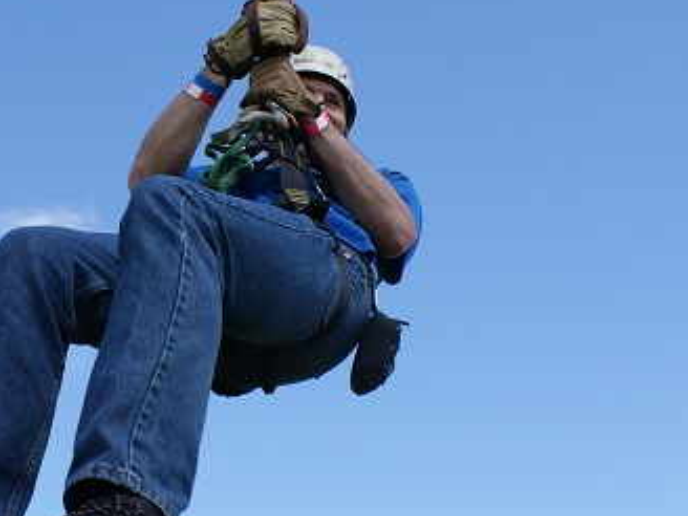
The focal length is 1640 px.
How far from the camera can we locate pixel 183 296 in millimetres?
3534

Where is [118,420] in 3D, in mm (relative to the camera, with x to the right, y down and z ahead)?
(-463, 333, 3357)

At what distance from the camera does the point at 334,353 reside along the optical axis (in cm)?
424

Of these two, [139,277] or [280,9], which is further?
[280,9]

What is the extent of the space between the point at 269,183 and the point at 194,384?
38.1 inches

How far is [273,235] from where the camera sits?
3.82m

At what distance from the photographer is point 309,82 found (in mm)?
5034

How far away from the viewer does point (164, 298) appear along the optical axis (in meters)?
3.51

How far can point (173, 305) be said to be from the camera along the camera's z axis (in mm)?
3508

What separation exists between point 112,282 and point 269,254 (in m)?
0.42

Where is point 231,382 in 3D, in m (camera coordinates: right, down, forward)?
(-0.30, 0.33, 4.35)

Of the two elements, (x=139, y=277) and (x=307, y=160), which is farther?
(x=307, y=160)

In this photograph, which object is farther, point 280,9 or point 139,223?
point 280,9

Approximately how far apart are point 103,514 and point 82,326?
793 mm

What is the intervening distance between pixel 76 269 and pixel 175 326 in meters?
0.51

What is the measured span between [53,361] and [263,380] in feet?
2.24

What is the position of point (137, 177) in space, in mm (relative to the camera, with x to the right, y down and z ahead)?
(-587, -229, 4653)

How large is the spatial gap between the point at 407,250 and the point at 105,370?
1.19 metres

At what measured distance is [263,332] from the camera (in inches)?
154

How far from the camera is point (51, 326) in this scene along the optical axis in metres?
3.84

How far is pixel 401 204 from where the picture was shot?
14.0ft
